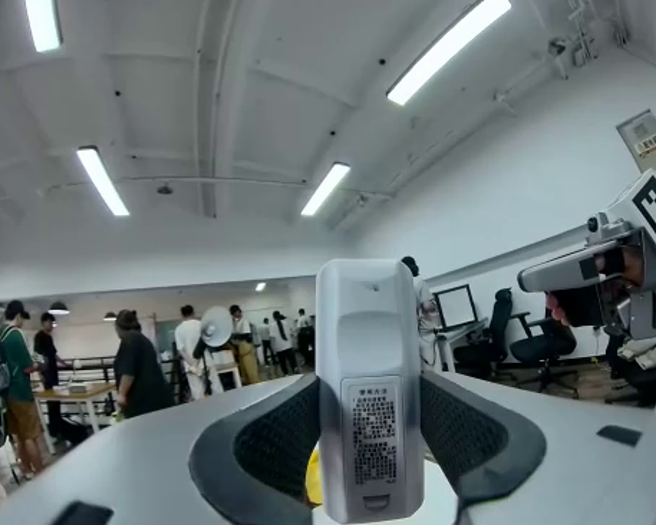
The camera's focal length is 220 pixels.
Depth to the white remote control at (x=368, y=390), please. (Unit: metres) Tell me briefly. Measured from the camera, the white remote control at (x=368, y=390) is 0.08 meters away.
Depth to the spot at pixel (x=221, y=281), please. (Unit: metres) Tell me briefly. Measured from the camera, the spot at pixel (x=221, y=281) is 3.72 meters away.
Depth to the spot at pixel (x=381, y=111), please. (Unit: metres) Tell me briefly. Measured from the camera, the spot at pixel (x=381, y=111) is 2.19 meters away.
Depth to the spot at pixel (x=546, y=184), please. (Unit: metres) Tell me briefly. Measured from the camera, the spot at pixel (x=546, y=184) is 1.51 meters away.
Depth to the spot at pixel (x=336, y=207), please. (Unit: metres) Tell me briefly. Measured from the camera, the spot at pixel (x=336, y=207) is 4.26 meters away.
Depth to the spot at pixel (x=280, y=174), please. (Unit: metres) Tell me briefly. Measured from the camera, the spot at pixel (x=280, y=174) is 3.29 meters away.
Depth to the spot at pixel (x=521, y=296), please. (Unit: metres) Tell me briefly. From the viewpoint of this photo, the spot at pixel (x=521, y=296) is 1.88 meters away.
